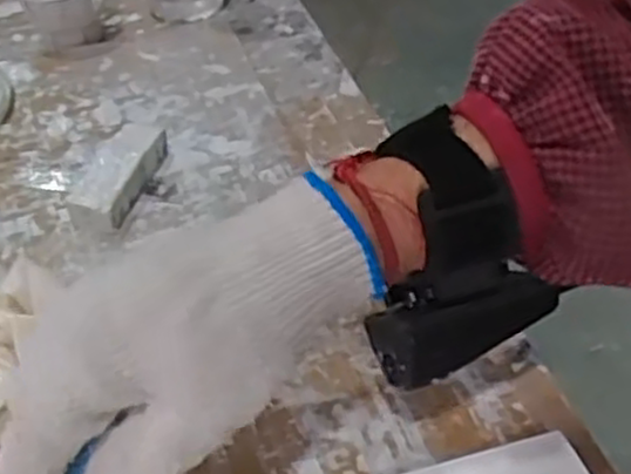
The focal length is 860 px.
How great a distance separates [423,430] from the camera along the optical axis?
0.345 metres

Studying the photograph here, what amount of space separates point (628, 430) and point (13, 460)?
1.106 metres

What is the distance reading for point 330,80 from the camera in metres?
0.548

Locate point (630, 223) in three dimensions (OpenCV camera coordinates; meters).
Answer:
(0.099, -0.004, 0.282)

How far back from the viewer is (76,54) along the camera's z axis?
572 millimetres

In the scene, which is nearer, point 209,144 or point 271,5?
point 209,144

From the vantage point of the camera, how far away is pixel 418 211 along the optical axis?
0.277 m

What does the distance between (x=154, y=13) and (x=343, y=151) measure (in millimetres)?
216

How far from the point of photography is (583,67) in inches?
11.22

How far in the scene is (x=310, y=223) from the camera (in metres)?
0.274

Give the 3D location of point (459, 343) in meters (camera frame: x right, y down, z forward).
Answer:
(0.052, 0.038, 0.318)

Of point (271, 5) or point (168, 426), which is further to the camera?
point (271, 5)

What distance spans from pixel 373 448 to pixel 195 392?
0.338 ft

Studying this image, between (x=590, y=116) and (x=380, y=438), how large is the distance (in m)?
0.147

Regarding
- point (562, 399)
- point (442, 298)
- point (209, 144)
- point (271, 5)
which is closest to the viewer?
point (442, 298)

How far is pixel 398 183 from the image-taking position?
0.918ft

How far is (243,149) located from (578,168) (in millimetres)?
245

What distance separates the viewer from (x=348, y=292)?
279 millimetres

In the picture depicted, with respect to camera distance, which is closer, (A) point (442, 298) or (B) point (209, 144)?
(A) point (442, 298)

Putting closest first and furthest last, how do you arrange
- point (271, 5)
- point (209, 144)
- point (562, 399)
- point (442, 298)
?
1. point (442, 298)
2. point (562, 399)
3. point (209, 144)
4. point (271, 5)

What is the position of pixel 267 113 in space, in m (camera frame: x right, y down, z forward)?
(-0.029, -0.074, 0.512)

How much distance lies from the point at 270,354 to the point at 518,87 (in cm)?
11.8

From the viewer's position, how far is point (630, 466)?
121.0 cm
